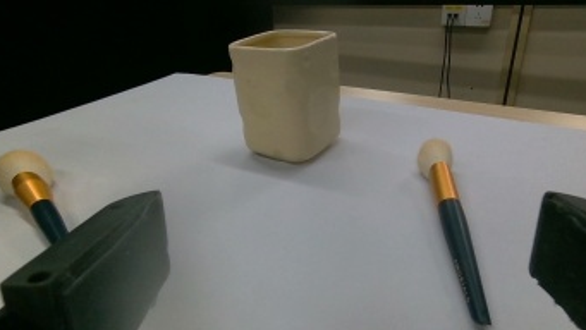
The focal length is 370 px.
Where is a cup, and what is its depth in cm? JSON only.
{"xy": [286, 62], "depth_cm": 30.4}
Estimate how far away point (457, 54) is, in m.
1.412
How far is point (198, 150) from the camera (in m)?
0.405
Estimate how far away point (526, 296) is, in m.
0.207
